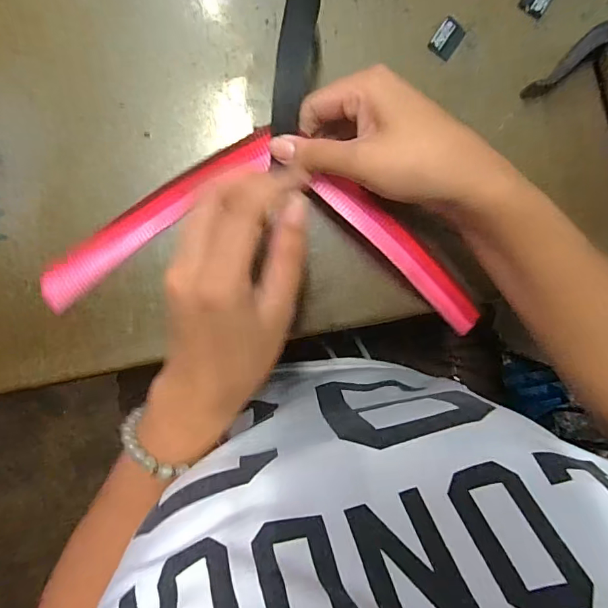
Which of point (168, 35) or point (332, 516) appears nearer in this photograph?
point (332, 516)

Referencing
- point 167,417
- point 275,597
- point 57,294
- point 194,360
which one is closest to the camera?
point 275,597

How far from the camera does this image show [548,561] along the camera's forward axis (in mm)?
169

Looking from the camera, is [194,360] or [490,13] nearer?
[194,360]

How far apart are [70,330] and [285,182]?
194 millimetres

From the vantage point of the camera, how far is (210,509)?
20.5 cm

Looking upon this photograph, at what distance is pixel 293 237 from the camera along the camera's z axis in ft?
0.740

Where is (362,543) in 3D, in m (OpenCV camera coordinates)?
(0.025, 0.101, 0.188)

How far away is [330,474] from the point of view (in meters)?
0.215

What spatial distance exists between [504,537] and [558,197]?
0.850 ft

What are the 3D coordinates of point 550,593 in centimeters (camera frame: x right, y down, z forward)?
(8.8, 10.4, 16.0)

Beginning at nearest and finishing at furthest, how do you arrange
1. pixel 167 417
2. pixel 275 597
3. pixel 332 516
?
1. pixel 275 597
2. pixel 332 516
3. pixel 167 417

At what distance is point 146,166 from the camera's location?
0.310m

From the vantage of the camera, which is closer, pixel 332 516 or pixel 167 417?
pixel 332 516

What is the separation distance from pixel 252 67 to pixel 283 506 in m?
0.276

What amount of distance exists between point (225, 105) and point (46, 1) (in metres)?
0.133

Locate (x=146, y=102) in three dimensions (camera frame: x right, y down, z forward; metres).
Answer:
(-0.108, -0.138, 0.307)

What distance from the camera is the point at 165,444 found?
0.820 feet

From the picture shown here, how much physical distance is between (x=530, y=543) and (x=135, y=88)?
13.45 inches

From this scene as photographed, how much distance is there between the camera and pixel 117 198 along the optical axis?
1.023 ft

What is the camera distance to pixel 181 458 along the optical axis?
0.251 meters

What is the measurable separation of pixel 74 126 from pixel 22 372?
0.174 m

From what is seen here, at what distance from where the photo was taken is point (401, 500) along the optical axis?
0.653ft
